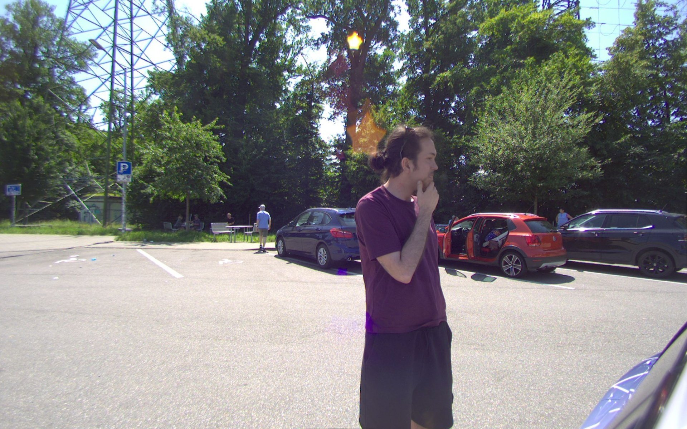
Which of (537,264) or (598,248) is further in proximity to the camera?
(598,248)

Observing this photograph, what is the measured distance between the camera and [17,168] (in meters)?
26.1

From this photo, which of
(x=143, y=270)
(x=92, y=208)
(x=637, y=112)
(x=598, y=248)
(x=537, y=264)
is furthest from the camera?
(x=92, y=208)

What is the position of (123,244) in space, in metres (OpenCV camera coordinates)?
(-9.02, 1.37, 14.89)

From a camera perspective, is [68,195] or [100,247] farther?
[68,195]

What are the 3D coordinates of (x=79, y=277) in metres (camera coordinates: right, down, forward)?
(-5.69, 1.41, 7.79)

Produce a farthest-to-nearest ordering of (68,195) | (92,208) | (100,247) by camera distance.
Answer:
(68,195)
(92,208)
(100,247)

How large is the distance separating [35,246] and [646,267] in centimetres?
1983

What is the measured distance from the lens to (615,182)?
19.7 m

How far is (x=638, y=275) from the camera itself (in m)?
8.50

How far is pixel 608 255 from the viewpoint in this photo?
913 centimetres

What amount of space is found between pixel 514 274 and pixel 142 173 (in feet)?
98.2

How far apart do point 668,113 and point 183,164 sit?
30.5 meters

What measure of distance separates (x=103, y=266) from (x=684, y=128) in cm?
2770

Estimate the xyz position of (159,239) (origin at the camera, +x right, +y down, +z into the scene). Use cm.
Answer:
(-830, 130, 1643)

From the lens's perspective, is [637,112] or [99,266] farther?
[637,112]

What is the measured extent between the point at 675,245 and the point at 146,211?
110 ft

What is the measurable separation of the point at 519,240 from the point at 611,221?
3047mm

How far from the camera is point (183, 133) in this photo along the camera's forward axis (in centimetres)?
1833

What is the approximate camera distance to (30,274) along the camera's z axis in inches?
319

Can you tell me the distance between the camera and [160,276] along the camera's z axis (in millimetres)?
7840

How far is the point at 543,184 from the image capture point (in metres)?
17.4

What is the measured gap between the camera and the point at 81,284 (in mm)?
7025
